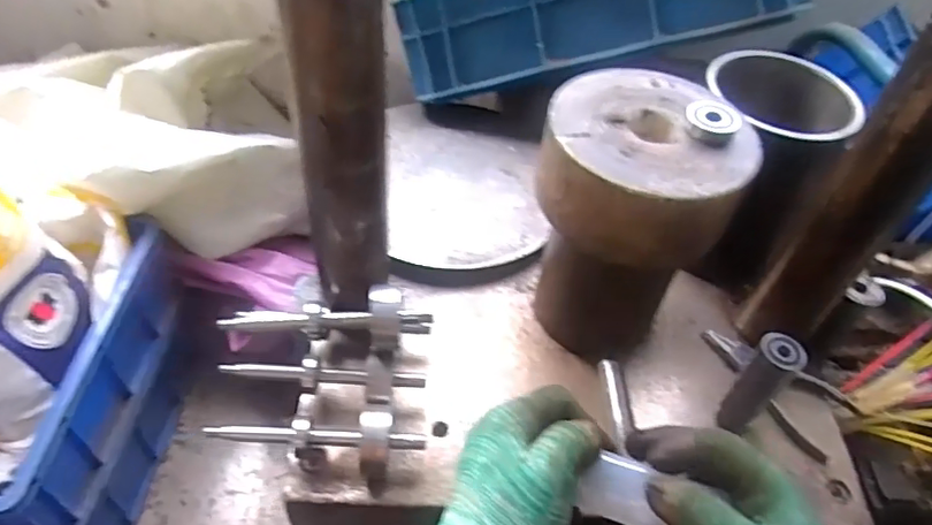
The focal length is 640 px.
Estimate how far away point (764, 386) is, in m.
0.51
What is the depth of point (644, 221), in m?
0.46
